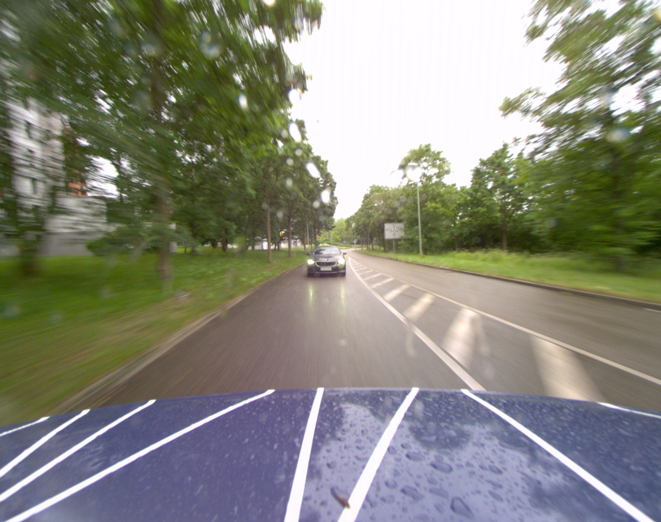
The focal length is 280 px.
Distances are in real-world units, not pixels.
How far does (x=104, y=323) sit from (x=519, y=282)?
469 inches

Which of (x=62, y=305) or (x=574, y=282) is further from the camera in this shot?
(x=574, y=282)

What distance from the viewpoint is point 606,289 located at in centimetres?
788

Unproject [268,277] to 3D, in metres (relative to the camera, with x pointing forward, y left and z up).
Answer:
(12.22, 2.70, -0.72)

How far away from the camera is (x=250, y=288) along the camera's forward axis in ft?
30.9

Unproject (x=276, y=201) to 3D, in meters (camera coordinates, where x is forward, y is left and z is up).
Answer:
(21.22, 4.18, 4.54)

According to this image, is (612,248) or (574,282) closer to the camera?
(574,282)

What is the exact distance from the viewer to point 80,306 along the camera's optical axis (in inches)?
208

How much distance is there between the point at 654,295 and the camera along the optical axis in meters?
7.26

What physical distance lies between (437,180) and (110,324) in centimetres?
2906

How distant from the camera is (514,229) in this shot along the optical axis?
108 ft

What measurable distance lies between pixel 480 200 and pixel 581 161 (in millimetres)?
17058

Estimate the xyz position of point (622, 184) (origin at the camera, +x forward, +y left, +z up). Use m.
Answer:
(10.54, -10.70, 2.80)

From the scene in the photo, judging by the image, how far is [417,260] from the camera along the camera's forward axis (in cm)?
2167

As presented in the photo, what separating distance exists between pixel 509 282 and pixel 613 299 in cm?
364

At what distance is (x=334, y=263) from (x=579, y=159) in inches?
414

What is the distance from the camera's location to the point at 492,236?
34100 mm

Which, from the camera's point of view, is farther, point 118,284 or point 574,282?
point 574,282

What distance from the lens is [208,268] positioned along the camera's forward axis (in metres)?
12.6

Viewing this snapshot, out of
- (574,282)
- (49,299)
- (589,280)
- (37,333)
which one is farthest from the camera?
(589,280)

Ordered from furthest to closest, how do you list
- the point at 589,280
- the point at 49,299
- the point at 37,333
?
the point at 589,280
the point at 49,299
the point at 37,333

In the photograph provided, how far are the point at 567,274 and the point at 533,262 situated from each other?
16.5ft

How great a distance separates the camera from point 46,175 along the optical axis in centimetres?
517
